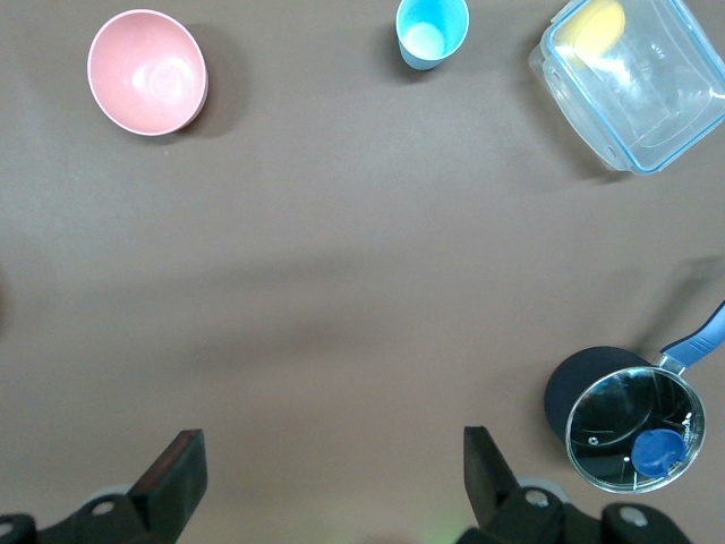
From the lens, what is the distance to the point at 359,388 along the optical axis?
0.617 metres

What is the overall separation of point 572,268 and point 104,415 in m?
0.692

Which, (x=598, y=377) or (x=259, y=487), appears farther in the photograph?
(x=259, y=487)

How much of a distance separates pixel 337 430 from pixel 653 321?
18.21 inches

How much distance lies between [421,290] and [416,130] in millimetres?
207

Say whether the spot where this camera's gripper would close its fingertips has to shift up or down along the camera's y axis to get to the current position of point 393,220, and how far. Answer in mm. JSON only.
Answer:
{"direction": "up", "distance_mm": 129}

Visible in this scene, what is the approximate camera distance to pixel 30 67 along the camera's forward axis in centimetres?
54.8

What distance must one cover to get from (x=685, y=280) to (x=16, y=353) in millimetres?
933

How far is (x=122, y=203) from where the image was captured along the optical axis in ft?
1.899

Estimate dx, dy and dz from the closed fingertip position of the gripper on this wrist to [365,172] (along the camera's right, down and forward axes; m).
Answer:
(0.011, -0.189, 0.399)

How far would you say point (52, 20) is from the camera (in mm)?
537

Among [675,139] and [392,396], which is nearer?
[675,139]

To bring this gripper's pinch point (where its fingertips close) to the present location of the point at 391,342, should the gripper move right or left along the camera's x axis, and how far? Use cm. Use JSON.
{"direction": "right", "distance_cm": 4.7}

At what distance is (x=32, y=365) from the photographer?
0.623 m

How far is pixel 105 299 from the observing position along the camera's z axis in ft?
1.977

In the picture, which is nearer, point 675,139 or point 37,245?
point 675,139

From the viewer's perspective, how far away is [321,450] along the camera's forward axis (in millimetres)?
636

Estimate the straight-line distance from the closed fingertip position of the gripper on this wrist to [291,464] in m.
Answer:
0.535

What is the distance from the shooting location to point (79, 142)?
0.565m

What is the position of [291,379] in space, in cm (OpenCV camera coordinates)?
(-10.4, 14.8, 61.7)

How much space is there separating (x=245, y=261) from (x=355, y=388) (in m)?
0.232

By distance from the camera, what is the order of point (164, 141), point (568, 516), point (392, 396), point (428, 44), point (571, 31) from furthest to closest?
1. point (392, 396)
2. point (164, 141)
3. point (428, 44)
4. point (571, 31)
5. point (568, 516)

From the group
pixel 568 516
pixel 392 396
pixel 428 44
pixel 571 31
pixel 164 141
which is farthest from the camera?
pixel 392 396

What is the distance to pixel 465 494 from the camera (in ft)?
2.120

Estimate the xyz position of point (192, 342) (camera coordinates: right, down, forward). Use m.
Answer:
(-0.242, 0.097, 0.611)

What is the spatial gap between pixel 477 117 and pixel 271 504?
2.040 feet

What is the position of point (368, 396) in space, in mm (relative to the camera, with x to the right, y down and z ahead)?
(5, 173, 619)
